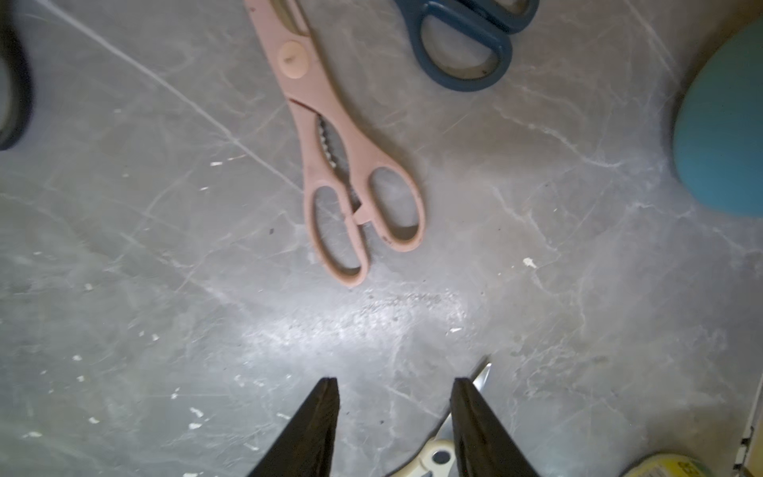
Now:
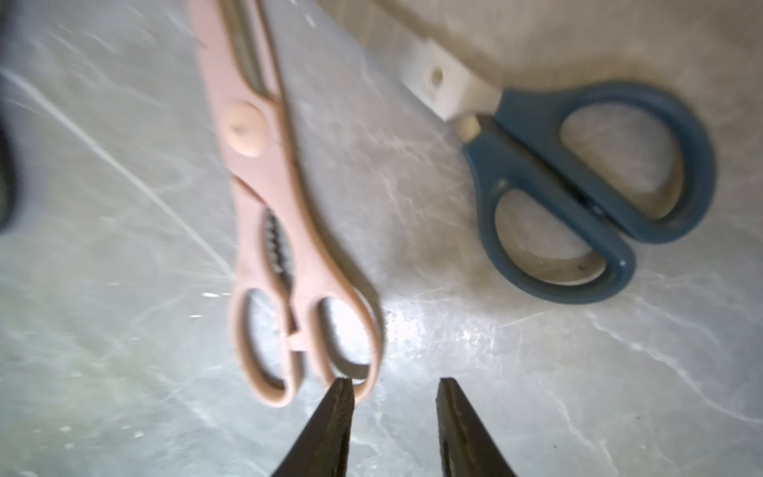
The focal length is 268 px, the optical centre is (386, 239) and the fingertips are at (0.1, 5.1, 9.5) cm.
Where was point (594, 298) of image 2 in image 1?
[493, 80]
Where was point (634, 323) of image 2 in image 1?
[525, 108]
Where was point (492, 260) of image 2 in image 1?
[425, 70]
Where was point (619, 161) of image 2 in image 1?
out of view
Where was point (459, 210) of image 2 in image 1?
[398, 44]
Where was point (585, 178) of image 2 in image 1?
out of view
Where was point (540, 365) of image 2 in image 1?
[475, 159]
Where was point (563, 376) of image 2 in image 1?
[491, 164]
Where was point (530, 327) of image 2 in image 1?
[461, 129]
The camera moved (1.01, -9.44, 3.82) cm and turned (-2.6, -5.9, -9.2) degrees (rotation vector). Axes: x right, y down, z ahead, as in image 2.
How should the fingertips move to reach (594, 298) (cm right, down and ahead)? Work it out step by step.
In image 1: (493, 80)
Lens distortion: small, but non-square pixels can throw off triangulation
Estimated depth ≈ 9.5 cm
Right of the camera = (x - centre x) × depth / focal length = (594 - 386) × 9.5 / 268 = 7.4 cm
Down from the camera = (y - centre y) × depth / focal length = (298 - 239) × 9.5 / 268 = 2.1 cm
Offset = (right, down, depth) - fingertips = (7.4, 2.1, 9.5) - (0.1, 5.1, 9.5) = (7.3, -3.0, 0.0) cm
Would the fingertips close on that exact spot? no
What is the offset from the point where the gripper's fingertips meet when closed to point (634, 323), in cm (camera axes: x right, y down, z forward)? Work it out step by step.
In image 1: (525, 108)
Lens distortion: small, but non-square pixels can throw off triangulation
Estimated depth ≈ 10.5 cm
Right of the camera ≈ 9.7 cm
Down from the camera ≈ 3.1 cm
Offset = (right, down, depth) - fingertips = (9.7, 3.1, 10.5) - (0.1, 5.1, 9.5) = (9.6, -2.0, 1.0) cm
Would the fingertips close on that exact spot? no
